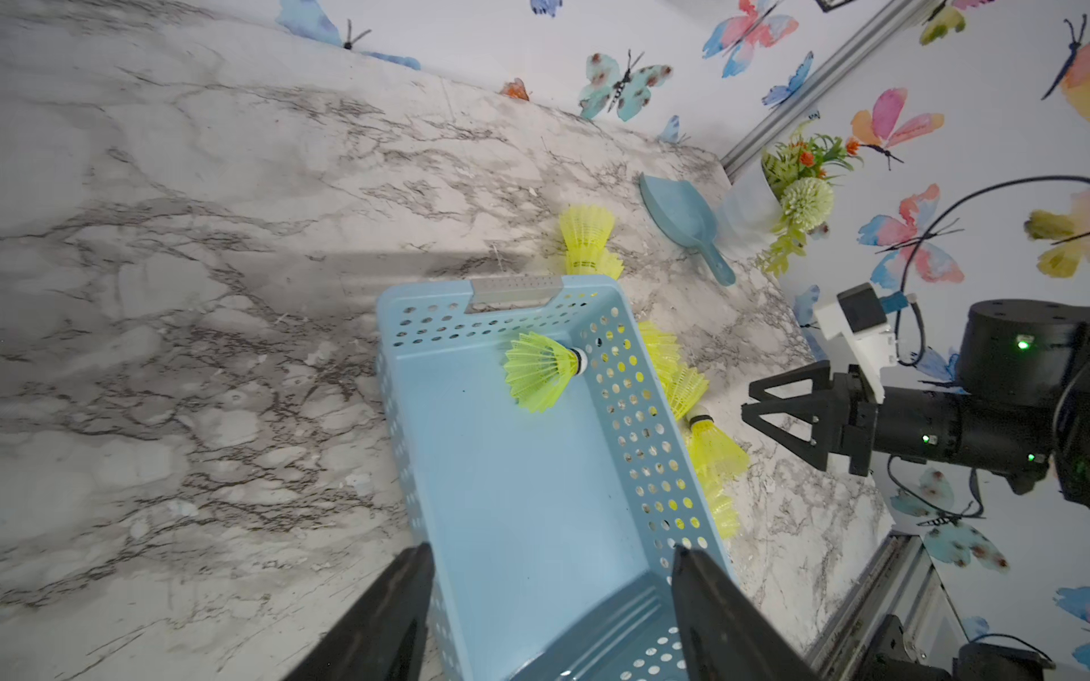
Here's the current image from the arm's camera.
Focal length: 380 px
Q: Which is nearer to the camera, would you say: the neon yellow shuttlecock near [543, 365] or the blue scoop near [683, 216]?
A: the neon yellow shuttlecock
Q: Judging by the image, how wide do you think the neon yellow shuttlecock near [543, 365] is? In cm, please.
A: around 5.8 centimetres
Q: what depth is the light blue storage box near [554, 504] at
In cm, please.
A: around 32.2 centimetres
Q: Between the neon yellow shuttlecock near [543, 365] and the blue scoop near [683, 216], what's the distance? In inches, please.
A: around 15.5 inches
